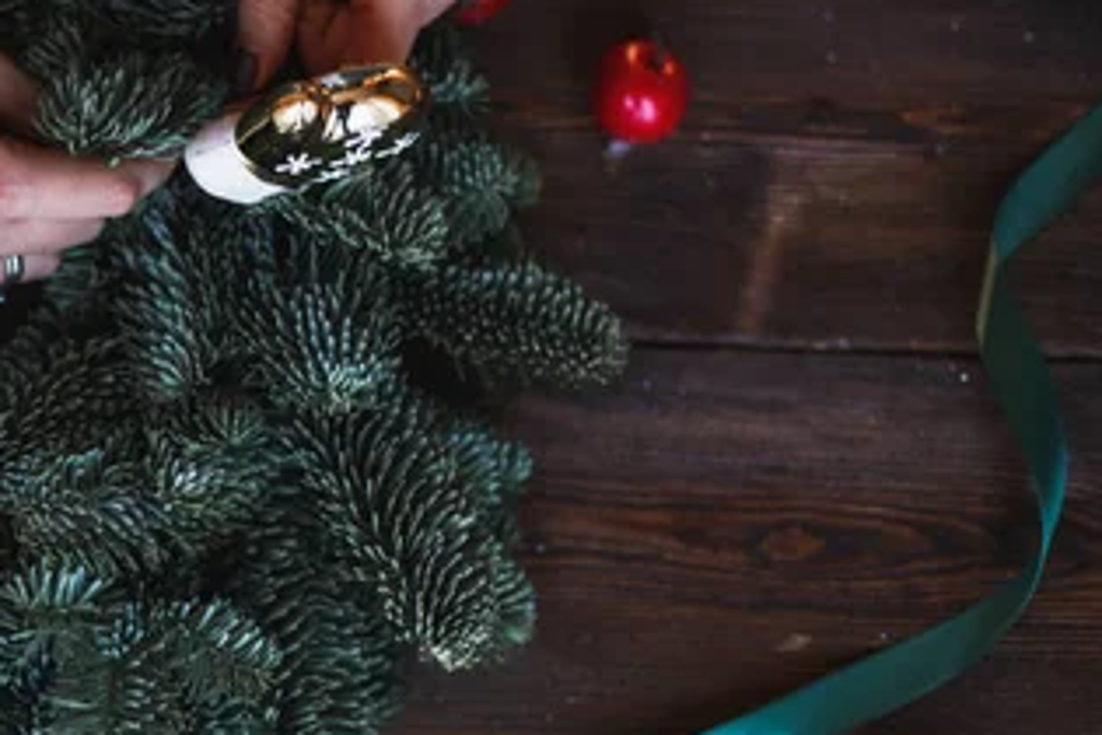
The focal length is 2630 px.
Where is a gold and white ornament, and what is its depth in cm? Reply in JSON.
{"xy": [309, 131], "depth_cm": 99.0}
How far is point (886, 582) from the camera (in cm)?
130.2
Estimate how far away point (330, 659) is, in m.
1.105
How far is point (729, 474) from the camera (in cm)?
131.5
